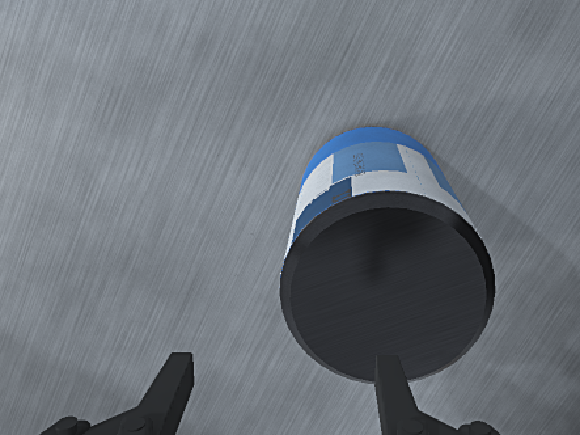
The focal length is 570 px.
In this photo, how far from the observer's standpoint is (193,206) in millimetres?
306

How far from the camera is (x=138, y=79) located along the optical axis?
0.933 ft

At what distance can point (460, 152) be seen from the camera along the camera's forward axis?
0.283 m

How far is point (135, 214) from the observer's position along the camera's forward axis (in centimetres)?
31.1

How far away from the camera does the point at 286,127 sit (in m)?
0.286

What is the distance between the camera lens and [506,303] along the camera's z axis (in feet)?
1.020

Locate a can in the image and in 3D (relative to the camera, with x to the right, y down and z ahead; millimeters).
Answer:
[382, 260], at (31, 14, 188)

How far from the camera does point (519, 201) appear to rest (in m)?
0.289
